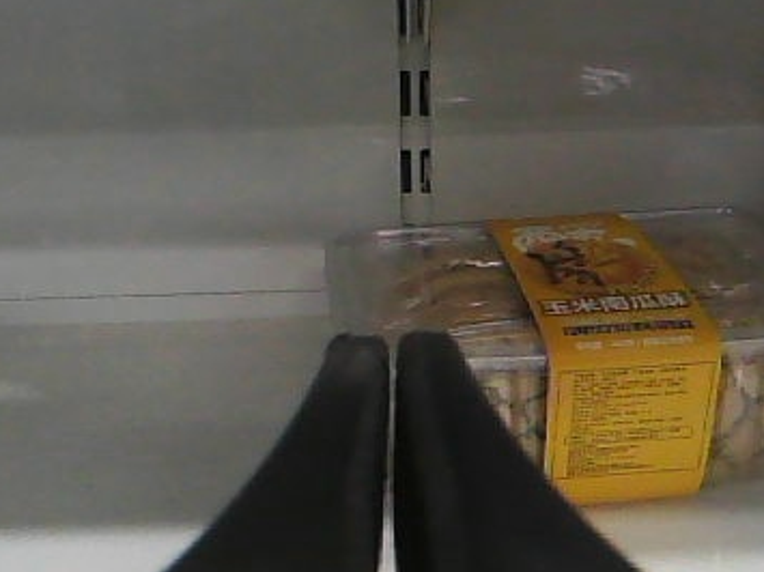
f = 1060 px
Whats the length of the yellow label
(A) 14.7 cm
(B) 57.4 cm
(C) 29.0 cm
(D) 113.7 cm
A

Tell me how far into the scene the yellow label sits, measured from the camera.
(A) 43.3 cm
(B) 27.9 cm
A

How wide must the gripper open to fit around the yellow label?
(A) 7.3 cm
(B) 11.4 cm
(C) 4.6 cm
A

